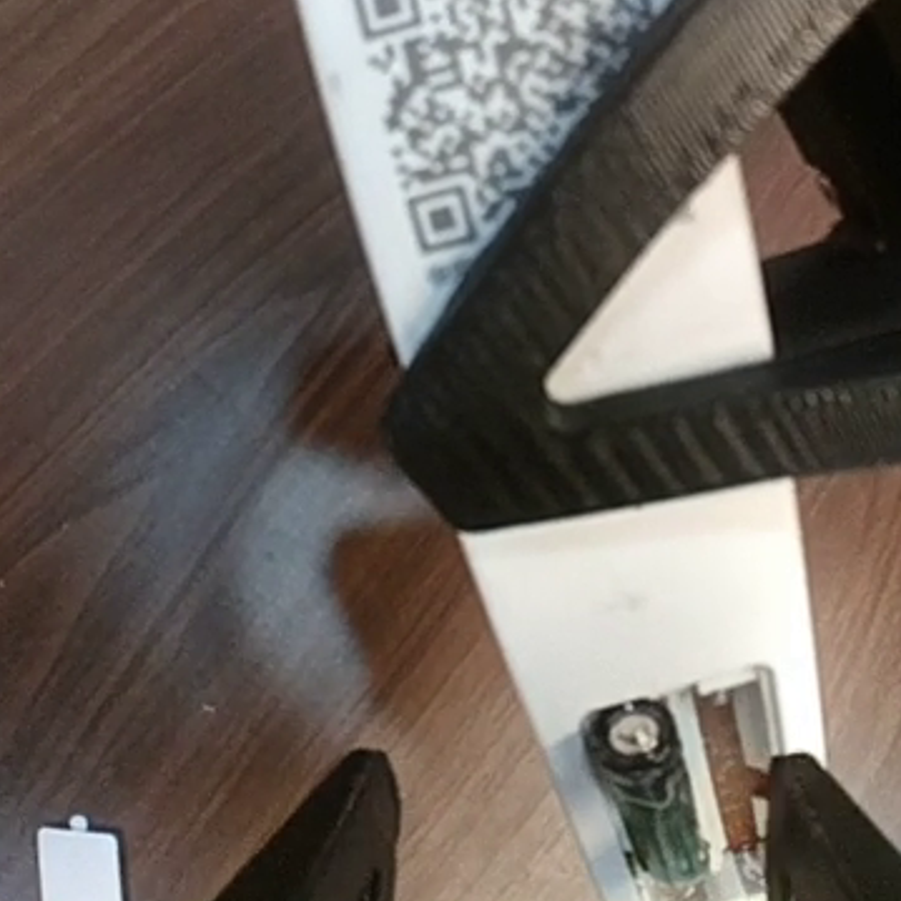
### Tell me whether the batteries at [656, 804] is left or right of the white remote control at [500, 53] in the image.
right

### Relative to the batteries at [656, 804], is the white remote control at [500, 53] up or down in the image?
up

